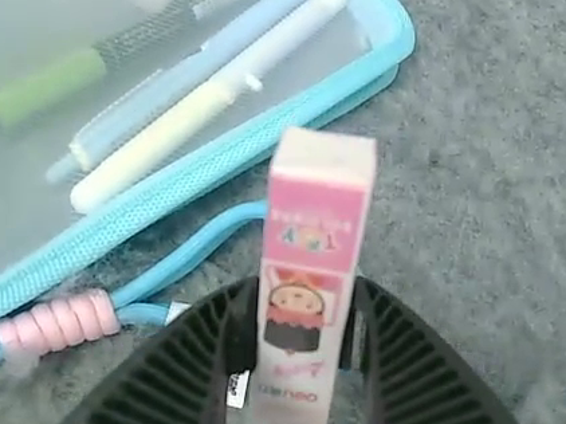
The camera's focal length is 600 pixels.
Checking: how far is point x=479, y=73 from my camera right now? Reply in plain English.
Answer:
26.7 centimetres from the camera.
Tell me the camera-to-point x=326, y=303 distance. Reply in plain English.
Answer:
Roughly 11.4 centimetres from the viewpoint.
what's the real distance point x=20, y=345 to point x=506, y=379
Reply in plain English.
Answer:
15.8 centimetres or so.
